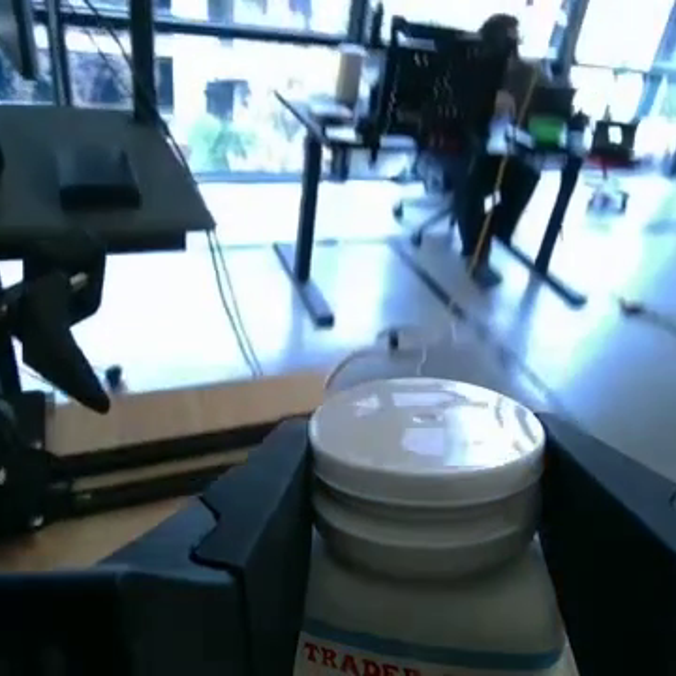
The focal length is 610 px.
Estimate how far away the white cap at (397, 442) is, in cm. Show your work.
True span ≈ 3.5 cm
Endpoints: (310, 442), (543, 442)
Span in pixels = 543 − 310 = 233 px
Distance from the camera = focal length × true span / span in pixels = 610 × 3.5 / 233 = 9.2 cm
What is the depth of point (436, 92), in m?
2.222
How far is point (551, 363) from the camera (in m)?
2.554
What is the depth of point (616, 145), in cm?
258.8
